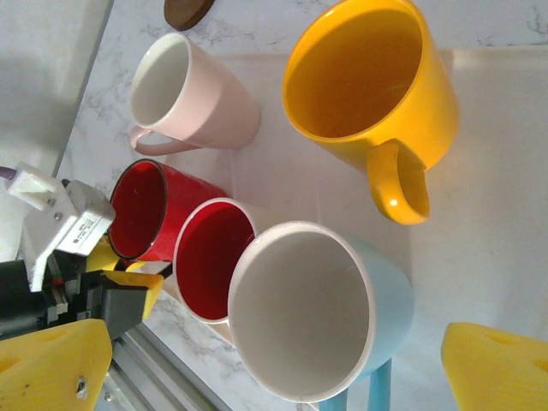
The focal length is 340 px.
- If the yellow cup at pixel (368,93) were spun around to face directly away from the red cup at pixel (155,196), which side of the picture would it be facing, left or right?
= right
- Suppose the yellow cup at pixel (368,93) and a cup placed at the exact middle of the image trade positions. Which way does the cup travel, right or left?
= right
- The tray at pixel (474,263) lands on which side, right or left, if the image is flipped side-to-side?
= left
